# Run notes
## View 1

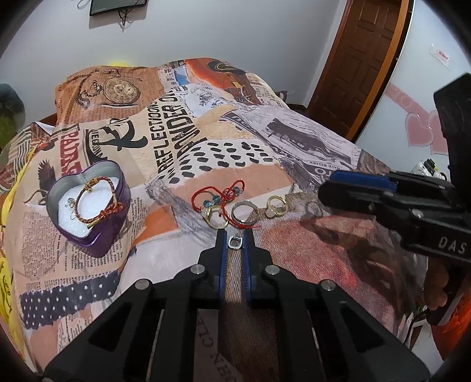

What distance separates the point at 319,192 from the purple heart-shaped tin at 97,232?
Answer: Around 6.9 inches.
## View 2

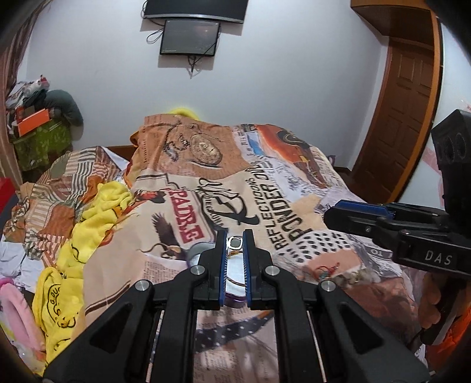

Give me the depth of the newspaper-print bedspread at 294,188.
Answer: Around 16.4 inches.
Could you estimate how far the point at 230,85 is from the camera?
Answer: Around 49.3 inches.
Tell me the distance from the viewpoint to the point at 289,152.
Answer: Around 29.0 inches.
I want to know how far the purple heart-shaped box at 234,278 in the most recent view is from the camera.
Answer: Around 8.1 inches.
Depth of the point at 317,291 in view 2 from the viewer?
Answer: Around 2.5 inches.
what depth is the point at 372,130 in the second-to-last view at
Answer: Around 35.4 inches.
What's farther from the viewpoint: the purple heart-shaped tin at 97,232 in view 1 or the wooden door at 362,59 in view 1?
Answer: The wooden door.
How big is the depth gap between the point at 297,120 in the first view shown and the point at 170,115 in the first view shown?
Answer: Around 2.7 inches.
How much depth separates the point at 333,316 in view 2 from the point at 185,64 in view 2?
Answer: Around 40.2 inches.
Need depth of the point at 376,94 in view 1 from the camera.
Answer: Around 29.8 inches.
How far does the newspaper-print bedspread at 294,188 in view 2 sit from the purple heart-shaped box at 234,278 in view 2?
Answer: Around 11.0 inches.
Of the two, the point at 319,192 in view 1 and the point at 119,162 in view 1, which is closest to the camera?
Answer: The point at 319,192 in view 1.
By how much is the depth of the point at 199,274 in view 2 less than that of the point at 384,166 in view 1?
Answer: 7.1 inches.
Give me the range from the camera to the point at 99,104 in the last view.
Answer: Around 40.1 inches.
